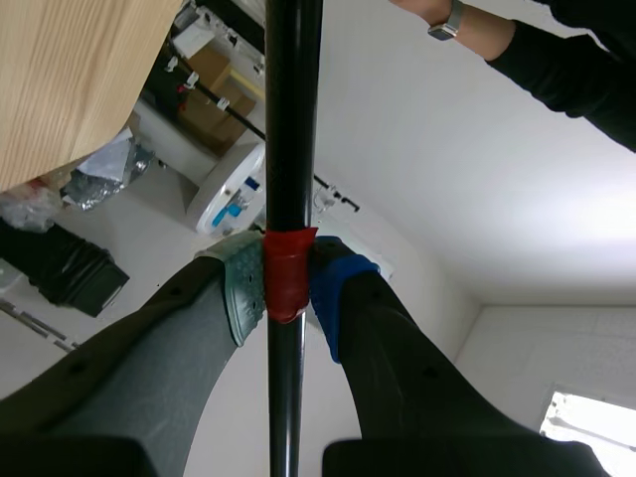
<question>Does this frame include the rod?</question>
<answer>yes</answer>
